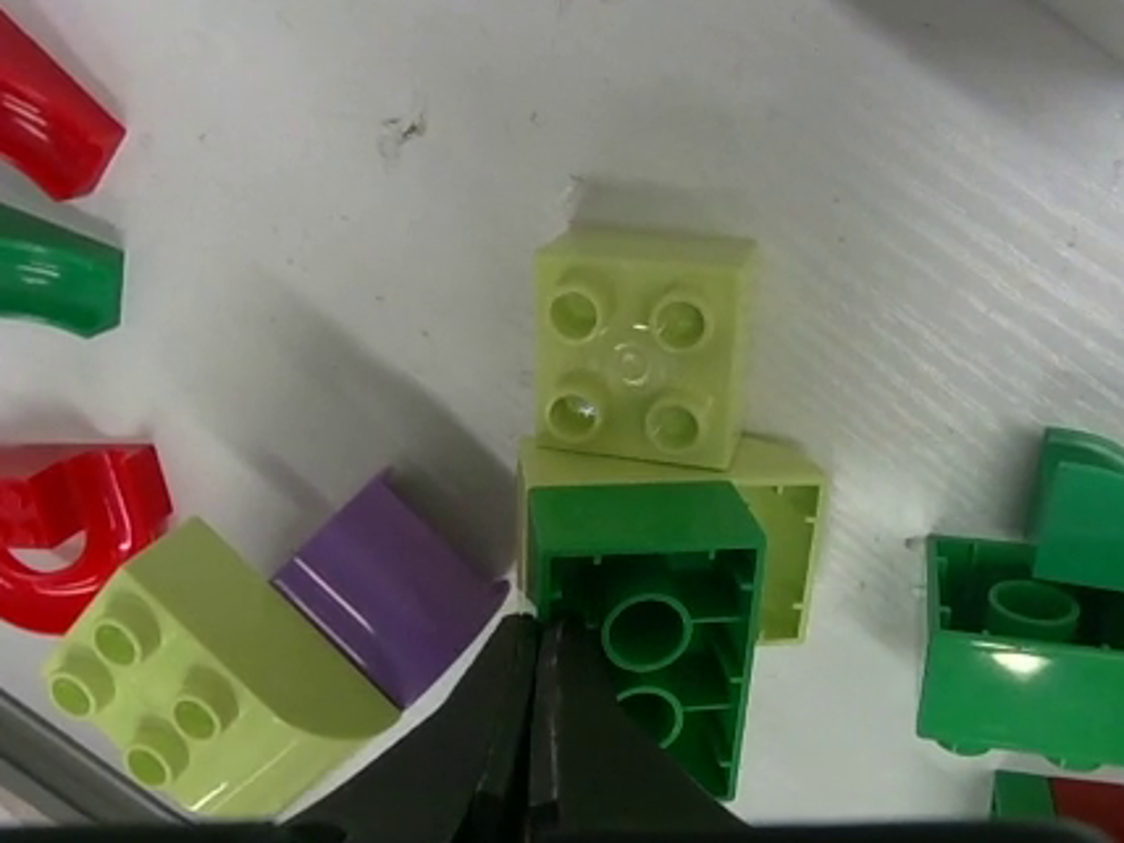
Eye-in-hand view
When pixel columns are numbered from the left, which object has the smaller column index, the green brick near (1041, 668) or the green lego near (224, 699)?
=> The green lego
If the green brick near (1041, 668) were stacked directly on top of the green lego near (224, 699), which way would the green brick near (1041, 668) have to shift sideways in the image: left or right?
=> Left
